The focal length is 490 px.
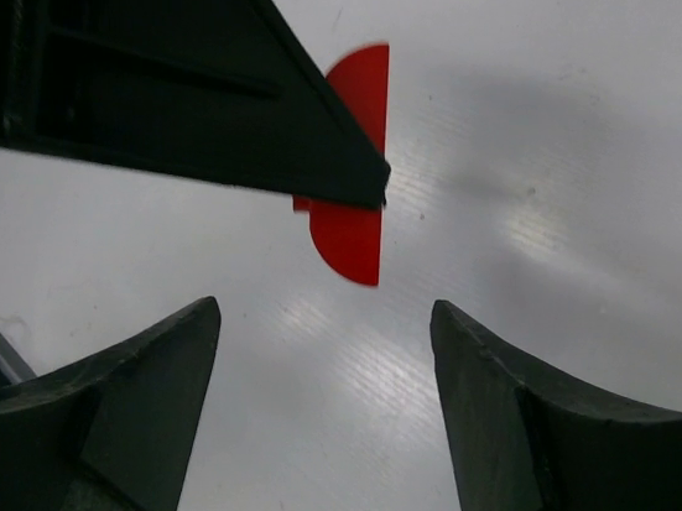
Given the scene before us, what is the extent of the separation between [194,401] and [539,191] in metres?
0.209

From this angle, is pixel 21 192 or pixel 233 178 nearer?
pixel 233 178

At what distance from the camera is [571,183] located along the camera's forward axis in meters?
0.252

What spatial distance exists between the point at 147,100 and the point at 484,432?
0.307 feet

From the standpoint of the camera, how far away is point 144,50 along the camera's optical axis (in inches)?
3.88

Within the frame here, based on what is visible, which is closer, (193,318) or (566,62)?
(193,318)

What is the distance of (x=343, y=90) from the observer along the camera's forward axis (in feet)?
0.399

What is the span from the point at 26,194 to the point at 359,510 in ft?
1.431

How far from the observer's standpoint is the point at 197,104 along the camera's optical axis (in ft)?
0.336

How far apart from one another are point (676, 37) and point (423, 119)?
13.2 cm

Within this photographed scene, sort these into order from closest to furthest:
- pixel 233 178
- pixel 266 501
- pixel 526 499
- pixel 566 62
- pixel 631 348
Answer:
pixel 526 499
pixel 233 178
pixel 631 348
pixel 566 62
pixel 266 501

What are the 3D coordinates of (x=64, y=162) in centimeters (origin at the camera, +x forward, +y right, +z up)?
(46.0, -26.4, 8.9)

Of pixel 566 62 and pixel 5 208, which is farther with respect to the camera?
pixel 5 208

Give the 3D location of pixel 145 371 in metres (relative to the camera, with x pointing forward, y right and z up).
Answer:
(0.095, -0.038, -0.023)

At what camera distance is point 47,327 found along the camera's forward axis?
43.8cm

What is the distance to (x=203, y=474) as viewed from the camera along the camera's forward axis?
1.102 ft

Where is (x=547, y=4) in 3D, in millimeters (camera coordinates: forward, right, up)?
(270, 116, 141)

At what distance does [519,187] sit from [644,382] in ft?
0.371

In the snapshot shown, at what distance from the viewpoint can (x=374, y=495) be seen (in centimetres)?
27.8

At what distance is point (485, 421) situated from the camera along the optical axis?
91mm

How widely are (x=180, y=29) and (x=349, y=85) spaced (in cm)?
4.2

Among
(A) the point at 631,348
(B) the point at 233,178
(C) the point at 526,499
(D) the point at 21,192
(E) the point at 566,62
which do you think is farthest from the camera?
(D) the point at 21,192

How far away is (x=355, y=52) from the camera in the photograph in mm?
121
